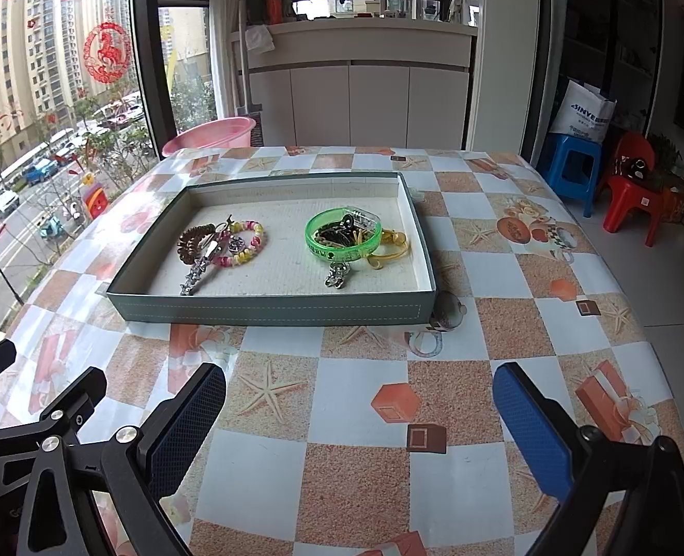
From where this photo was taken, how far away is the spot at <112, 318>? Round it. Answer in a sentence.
The estimated depth of the spot at <112, 318> from the camera is 26 centimeters.
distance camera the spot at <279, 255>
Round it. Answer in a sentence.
The spot at <279, 255> sits 31 centimeters from the camera.
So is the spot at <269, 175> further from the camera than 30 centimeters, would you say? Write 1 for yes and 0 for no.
1
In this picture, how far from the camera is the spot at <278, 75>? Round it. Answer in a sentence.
The camera sees the spot at <278, 75> at a depth of 131 centimeters.
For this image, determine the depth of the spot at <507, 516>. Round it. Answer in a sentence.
The distance from the camera to the spot at <507, 516> is 13 centimeters.
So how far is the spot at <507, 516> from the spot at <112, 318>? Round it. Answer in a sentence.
The Euclidean distance from the spot at <507, 516> to the spot at <112, 318> measures 37 centimeters.
